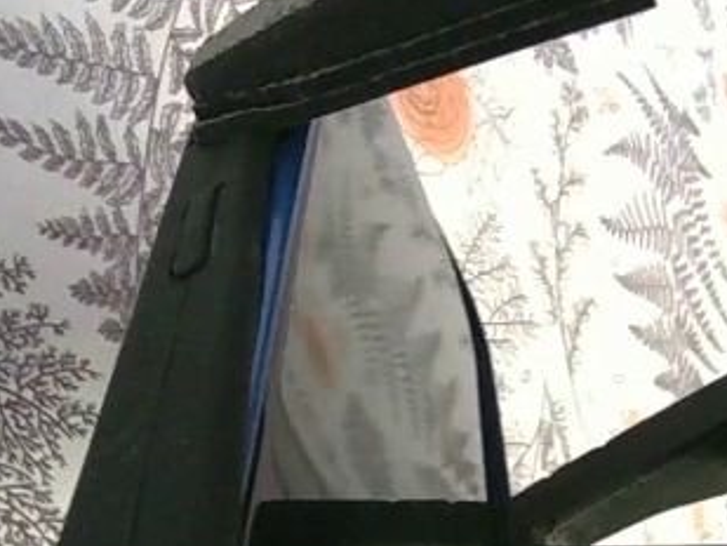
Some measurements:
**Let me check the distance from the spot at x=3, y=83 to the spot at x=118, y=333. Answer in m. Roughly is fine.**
0.05

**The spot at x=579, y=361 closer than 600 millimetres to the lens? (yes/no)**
yes

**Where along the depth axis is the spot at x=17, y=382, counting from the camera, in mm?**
167

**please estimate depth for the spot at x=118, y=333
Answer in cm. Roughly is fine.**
19

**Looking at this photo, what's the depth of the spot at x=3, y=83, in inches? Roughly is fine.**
7

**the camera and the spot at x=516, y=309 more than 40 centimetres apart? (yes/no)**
no

